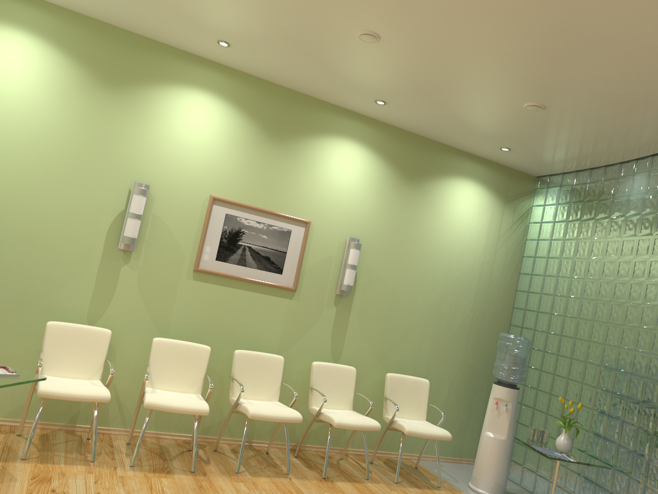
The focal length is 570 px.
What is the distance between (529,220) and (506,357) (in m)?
1.91

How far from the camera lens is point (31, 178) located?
14.9 ft

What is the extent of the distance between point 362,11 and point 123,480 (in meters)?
3.52

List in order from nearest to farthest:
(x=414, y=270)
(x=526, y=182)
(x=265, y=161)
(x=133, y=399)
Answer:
(x=133, y=399) < (x=265, y=161) < (x=414, y=270) < (x=526, y=182)

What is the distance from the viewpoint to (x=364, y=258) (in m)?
5.76

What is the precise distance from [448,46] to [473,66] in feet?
1.08

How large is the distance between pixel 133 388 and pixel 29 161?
6.73ft

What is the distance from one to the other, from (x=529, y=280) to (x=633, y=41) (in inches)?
137

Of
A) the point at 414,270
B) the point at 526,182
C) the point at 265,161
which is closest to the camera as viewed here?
the point at 265,161

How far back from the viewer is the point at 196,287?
5081mm

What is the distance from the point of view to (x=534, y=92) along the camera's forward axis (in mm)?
4325

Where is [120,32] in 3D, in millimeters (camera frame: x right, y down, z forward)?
(-1750, -1799, 4783)

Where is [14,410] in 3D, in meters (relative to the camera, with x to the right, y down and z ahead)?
(-2.49, 1.29, 4.51)

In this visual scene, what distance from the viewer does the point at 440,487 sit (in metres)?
5.24

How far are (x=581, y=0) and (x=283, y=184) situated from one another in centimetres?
304

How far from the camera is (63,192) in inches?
182

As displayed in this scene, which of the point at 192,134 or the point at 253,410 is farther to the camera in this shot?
the point at 192,134

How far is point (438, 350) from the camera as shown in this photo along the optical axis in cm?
614

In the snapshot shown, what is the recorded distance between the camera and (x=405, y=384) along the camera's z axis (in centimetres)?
573

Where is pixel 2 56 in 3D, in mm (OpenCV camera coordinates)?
(-2546, -1480, 4440)

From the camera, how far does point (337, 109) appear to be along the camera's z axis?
5611mm

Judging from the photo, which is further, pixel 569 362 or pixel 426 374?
pixel 426 374

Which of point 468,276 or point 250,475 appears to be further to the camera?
point 468,276
